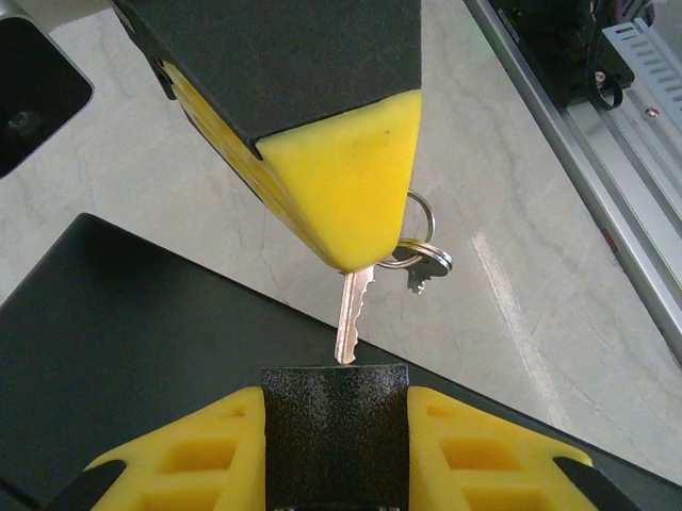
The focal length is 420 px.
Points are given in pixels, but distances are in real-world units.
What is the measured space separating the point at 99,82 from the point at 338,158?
0.415m

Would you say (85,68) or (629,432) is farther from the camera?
(85,68)

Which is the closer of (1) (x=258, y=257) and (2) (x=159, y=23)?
(2) (x=159, y=23)

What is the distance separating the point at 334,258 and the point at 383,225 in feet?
0.044

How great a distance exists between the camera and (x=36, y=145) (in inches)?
4.78

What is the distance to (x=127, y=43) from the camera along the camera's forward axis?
0.417m

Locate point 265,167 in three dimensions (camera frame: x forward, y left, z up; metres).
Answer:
(0.082, 0.014, 0.018)

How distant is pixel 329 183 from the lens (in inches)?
3.32

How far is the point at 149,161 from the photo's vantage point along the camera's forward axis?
1.171 ft

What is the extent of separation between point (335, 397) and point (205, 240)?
0.860 ft

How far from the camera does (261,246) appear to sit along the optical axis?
0.320 meters

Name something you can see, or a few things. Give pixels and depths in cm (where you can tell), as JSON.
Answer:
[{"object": "padlock", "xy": [336, 426], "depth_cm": 8.5}, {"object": "thin key", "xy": [352, 314], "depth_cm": 9.5}, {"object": "black box", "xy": [128, 351]}]

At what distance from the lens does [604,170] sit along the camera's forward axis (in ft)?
1.078

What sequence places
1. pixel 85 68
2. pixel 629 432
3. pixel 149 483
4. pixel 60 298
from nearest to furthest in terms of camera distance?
pixel 149 483
pixel 60 298
pixel 629 432
pixel 85 68

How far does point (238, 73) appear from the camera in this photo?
0.075m

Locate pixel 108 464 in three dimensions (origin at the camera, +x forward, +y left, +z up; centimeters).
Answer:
(6.2, 3.4, -3.1)

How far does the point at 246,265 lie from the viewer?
314 millimetres

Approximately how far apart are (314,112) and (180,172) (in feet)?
0.997
